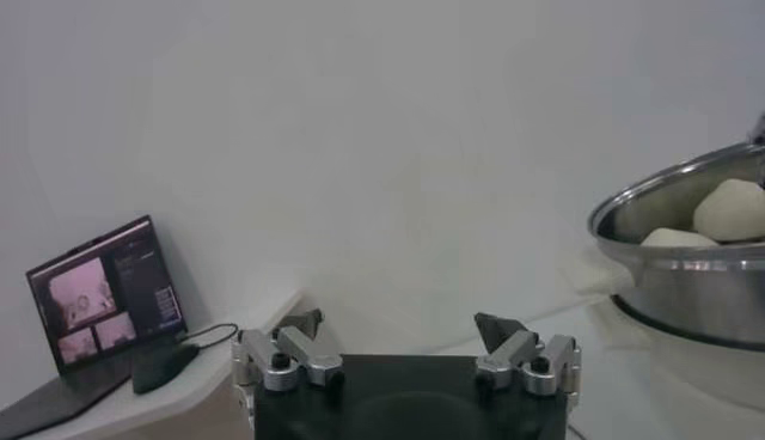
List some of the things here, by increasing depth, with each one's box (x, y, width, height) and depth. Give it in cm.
metal steamer pot: [588, 136, 177, 216]; 26.5 cm
white steamed bun: [641, 228, 76, 20]; 35.7 cm
white steamed bun: [693, 179, 72, 63]; 38.8 cm
black computer mouse: [133, 343, 67, 52]; 54.4 cm
black laptop: [0, 216, 186, 224]; 83.7 cm

